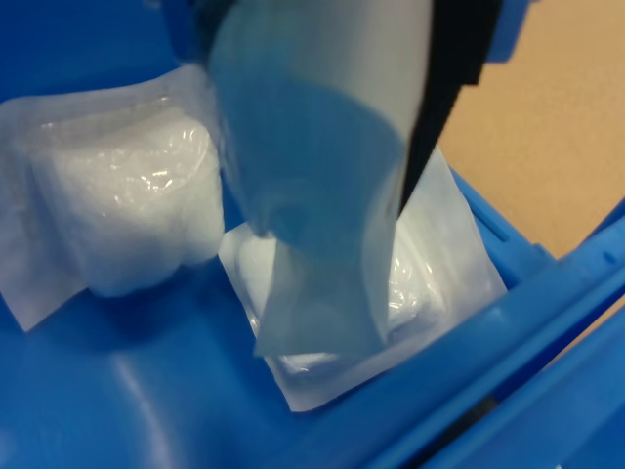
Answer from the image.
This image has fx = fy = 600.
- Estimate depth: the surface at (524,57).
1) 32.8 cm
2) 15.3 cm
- 1
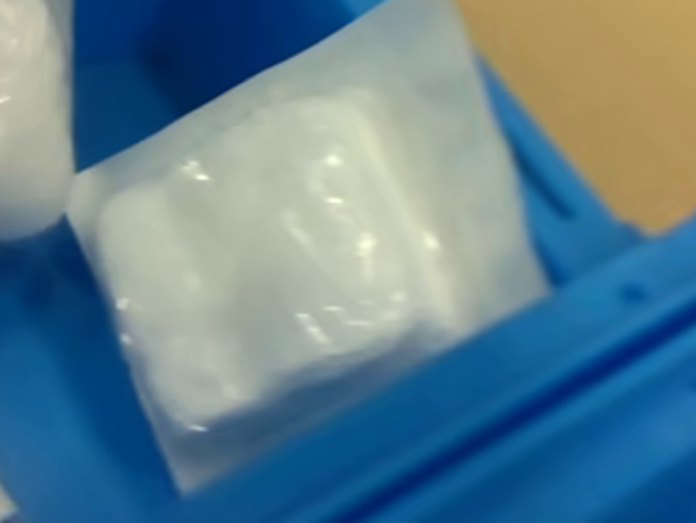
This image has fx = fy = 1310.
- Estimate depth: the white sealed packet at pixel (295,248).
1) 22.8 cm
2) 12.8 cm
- 1
